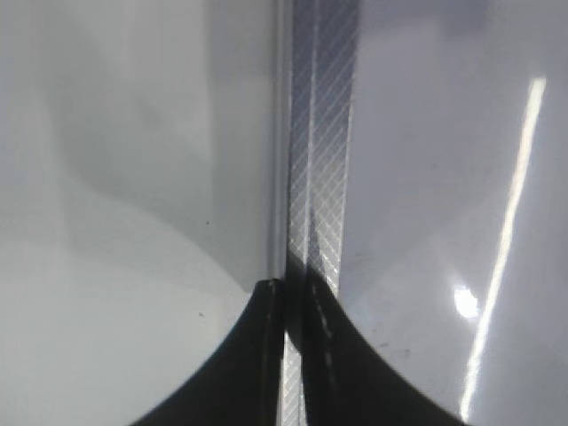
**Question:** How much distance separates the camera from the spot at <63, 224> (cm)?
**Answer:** ~11.1 centimetres

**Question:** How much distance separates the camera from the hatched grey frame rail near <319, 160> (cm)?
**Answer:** ~11.4 centimetres

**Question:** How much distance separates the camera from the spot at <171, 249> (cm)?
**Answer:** ~12.1 centimetres

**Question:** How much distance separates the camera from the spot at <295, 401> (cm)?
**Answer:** ~14.2 centimetres

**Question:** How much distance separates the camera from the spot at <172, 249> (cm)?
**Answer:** ~12.1 centimetres

